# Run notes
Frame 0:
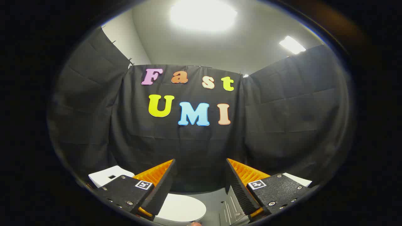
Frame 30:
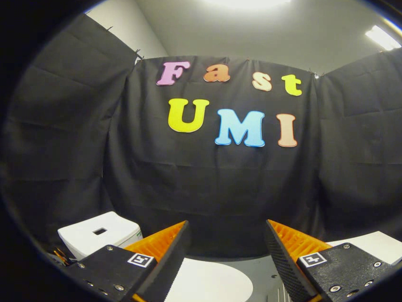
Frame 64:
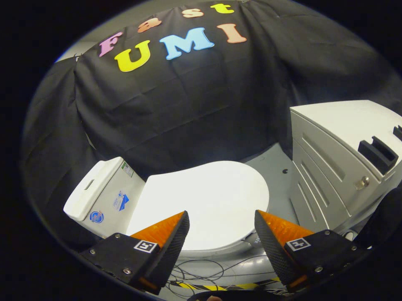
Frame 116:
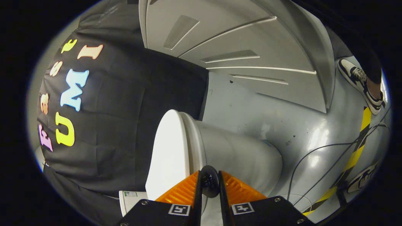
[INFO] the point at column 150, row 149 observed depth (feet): 3
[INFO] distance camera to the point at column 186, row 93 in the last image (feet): 4
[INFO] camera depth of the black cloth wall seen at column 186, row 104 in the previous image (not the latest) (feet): 3
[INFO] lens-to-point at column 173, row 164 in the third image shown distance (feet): 4
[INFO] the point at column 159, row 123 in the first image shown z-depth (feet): 4
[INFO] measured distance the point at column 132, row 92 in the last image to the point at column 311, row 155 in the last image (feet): 4
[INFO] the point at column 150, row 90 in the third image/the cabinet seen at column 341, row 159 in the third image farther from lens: point at column 150, row 90 in the third image
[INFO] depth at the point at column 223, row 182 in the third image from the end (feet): 3
